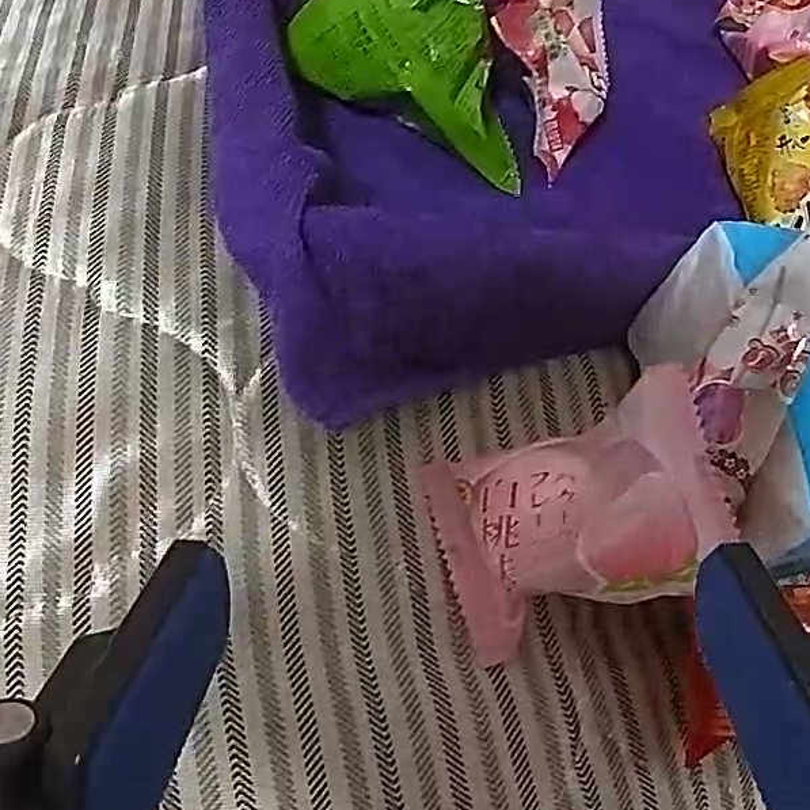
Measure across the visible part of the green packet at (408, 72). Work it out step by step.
True span ≈ 5.3 cm
Opposite edges: (321, 90), (490, 56)
Apparent span = √((490 - 321)² + (90 - 56)²) = 172 px
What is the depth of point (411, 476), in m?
0.210
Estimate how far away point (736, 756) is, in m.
0.194
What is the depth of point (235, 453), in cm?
19.7
